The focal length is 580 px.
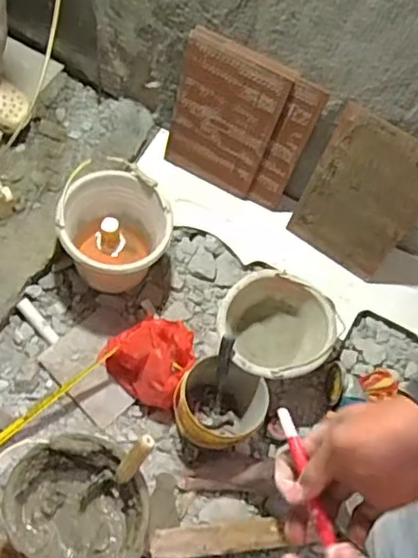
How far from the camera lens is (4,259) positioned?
4.436ft

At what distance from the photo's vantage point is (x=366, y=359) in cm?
141.8

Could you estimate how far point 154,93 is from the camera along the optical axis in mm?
1467

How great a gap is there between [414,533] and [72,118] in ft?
4.287

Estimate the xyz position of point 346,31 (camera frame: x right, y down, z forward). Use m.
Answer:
(0.238, -0.439, 1.099)

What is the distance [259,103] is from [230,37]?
0.484 ft

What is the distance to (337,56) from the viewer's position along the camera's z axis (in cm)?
115.0

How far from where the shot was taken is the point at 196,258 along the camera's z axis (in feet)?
4.881

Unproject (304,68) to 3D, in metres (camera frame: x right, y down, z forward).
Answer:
(0.180, -0.410, 1.196)

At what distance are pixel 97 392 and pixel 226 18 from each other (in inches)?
33.29

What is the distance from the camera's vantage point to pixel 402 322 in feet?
4.704

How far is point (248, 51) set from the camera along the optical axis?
3.979ft

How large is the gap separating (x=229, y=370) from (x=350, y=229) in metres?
0.433

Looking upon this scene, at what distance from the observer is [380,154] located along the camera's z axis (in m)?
1.249

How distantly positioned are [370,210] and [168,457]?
27.99 inches

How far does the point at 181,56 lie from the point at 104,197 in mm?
361

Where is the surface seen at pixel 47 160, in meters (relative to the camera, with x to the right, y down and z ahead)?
(-0.428, -0.306, 1.496)

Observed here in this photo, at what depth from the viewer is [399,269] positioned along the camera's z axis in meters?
1.501
